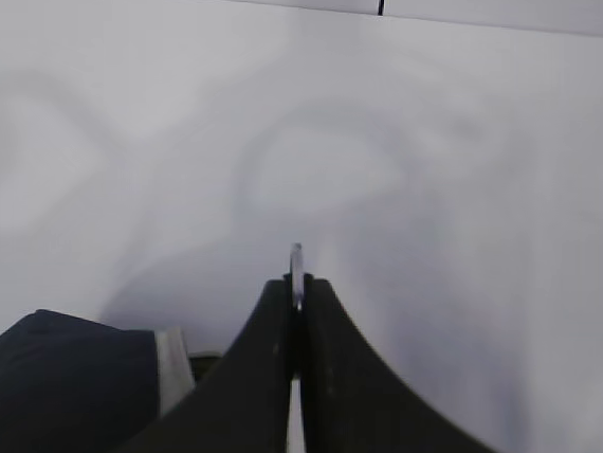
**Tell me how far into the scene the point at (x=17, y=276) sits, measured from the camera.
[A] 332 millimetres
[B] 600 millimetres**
A

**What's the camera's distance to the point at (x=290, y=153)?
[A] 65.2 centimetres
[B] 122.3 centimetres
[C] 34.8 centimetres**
C

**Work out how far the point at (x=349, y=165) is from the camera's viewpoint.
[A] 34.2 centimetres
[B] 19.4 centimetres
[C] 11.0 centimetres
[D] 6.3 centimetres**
A

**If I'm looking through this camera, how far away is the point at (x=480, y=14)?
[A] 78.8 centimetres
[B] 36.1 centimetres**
B

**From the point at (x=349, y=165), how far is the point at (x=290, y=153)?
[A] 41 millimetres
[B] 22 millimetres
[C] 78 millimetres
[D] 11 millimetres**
A

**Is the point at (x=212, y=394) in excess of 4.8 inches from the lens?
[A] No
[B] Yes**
A

